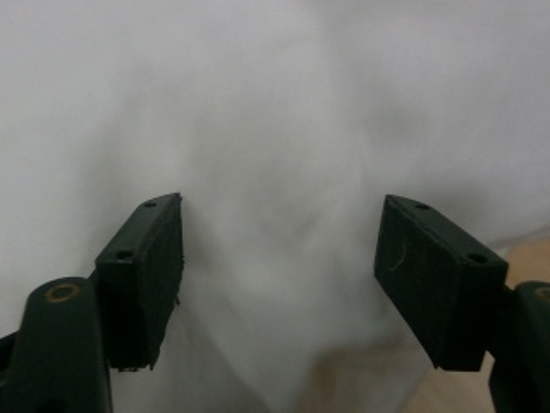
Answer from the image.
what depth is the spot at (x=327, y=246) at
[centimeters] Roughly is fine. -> 14
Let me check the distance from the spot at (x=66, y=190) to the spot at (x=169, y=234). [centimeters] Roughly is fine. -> 8
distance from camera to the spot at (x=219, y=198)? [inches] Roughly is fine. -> 6
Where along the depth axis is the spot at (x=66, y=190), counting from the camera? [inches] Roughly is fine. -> 6
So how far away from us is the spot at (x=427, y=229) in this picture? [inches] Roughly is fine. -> 3
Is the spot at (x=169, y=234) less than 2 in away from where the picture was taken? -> nope
